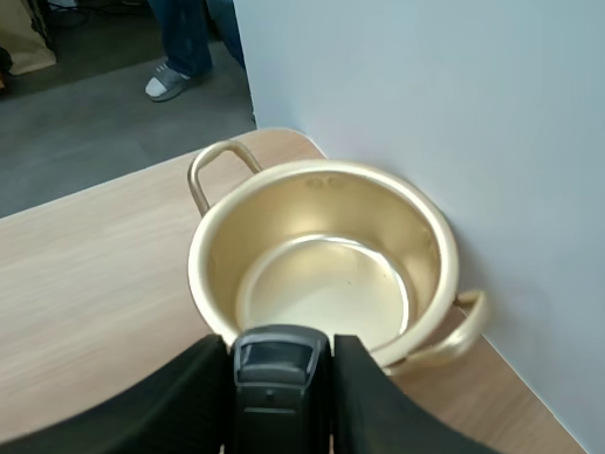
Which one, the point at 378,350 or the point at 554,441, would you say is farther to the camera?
the point at 554,441

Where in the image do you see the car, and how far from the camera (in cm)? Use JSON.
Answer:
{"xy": [276, 414], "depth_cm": 9.8}

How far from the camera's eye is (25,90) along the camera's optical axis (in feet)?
6.245

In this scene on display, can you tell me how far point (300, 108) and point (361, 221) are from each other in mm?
169

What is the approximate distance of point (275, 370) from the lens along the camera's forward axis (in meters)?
0.101

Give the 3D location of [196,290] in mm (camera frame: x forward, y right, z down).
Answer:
(269, -62, 37)

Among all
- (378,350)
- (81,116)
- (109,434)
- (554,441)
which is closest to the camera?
(109,434)

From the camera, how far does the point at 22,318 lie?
0.349m

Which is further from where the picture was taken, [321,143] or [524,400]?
[321,143]

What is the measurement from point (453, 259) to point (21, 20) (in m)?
2.215

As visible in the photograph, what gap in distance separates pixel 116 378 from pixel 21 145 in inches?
64.60

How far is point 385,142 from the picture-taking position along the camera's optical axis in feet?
1.096

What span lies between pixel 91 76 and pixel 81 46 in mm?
302

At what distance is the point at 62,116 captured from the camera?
69.35 inches

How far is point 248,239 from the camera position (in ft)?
1.106

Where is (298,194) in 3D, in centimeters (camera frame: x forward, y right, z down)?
(34.0, -0.2, -2.4)

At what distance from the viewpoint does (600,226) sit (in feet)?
0.625

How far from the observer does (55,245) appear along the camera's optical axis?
0.397 meters
